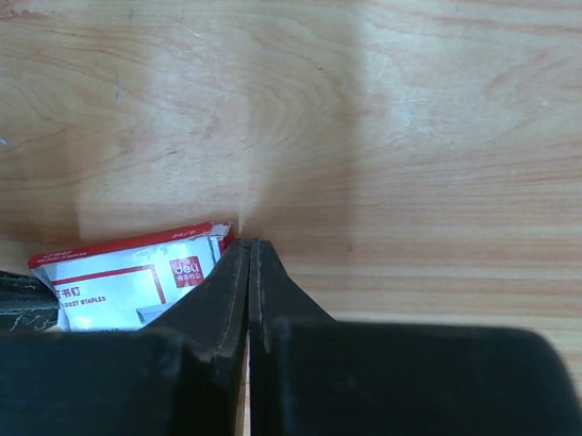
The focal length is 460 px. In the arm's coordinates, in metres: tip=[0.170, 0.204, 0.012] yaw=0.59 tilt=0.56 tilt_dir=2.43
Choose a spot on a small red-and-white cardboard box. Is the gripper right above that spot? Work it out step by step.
Small red-and-white cardboard box: at (119, 280)
Going straight down, the gripper lands at: (233, 248)
Offset right in the image ~ -0.037 m
Offset up in the image ~ -0.010 m
Image right, in the arm's axes = (cos(yaw), sin(yaw)) = (cos(0.59), sin(0.59)) = (0.831, 0.556)
Image up, in the arm's axes = (-sin(yaw), cos(yaw)) = (-0.556, 0.831)
Move = offset right * image right + offset up * image up = -0.037 * (0.831, 0.556) + (-0.010) * (-0.556, 0.831) = (-0.025, -0.029) m
Goal = tip + move = (0.170, 0.204) + (-0.025, -0.029) = (0.145, 0.175) m
Length of the move = sqrt((-0.025)**2 + (-0.029)**2) = 0.038 m
Lined up (within 0.02 m)? 0.038 >= 0.02, so no
